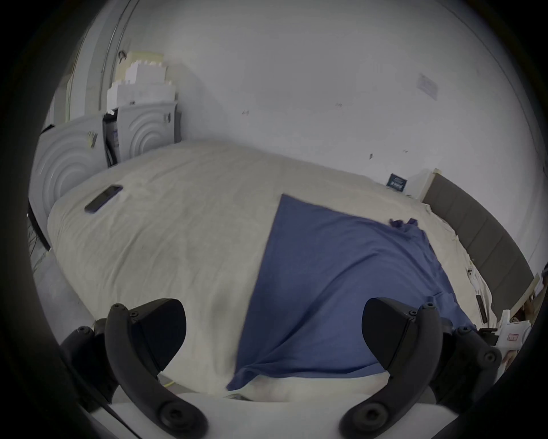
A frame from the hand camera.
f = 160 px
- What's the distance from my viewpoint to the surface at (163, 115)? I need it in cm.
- Approximately 85.9 centimetres.
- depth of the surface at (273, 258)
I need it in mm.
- Its depth is about 322 millimetres.
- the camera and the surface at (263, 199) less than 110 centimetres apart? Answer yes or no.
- yes
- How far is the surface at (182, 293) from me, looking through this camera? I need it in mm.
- I'd estimate 223 millimetres.
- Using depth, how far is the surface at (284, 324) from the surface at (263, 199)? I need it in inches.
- I get 14.3 inches.
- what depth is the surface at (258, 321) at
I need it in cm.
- Its depth is about 21.9 centimetres.
